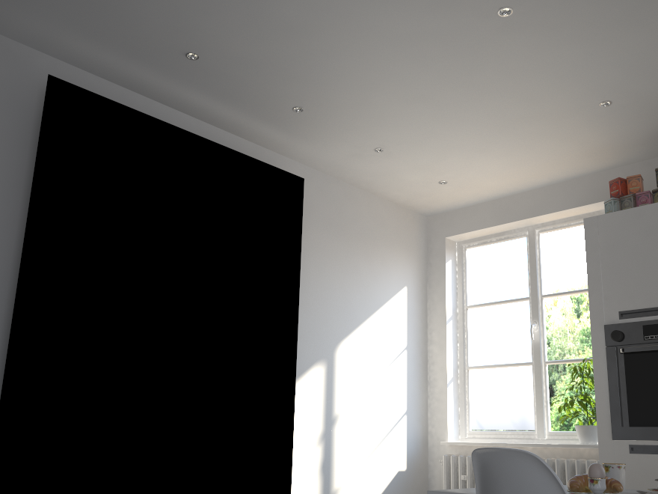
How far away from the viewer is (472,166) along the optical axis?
14.2 feet

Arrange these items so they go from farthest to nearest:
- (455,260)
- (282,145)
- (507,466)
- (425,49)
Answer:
(455,260), (282,145), (425,49), (507,466)

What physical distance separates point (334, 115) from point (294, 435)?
6.16 ft

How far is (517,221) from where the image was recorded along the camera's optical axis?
4.72 m

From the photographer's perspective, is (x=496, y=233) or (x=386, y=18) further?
(x=496, y=233)

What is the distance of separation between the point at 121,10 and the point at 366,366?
8.71ft

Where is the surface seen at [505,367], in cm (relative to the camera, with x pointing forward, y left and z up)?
(471, -127, -87)

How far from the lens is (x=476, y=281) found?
5048mm

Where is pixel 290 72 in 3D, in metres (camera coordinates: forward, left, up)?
(3.33, 0.19, 0.86)

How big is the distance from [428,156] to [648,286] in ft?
4.96

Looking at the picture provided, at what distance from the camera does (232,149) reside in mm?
3977

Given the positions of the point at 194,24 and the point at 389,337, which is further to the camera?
the point at 389,337

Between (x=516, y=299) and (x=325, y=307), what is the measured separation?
1453 mm

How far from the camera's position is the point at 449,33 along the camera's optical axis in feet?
9.73

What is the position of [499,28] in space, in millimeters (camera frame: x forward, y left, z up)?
(2916, -742, 951)

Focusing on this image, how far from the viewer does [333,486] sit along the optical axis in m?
4.06

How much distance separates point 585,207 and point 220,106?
2.47 metres

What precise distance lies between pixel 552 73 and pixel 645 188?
1.32 m

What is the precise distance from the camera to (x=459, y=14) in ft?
9.32

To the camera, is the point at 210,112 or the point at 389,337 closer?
the point at 210,112

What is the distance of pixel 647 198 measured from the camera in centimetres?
365

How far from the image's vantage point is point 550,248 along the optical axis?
12075 millimetres

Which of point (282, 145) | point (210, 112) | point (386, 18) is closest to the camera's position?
point (386, 18)
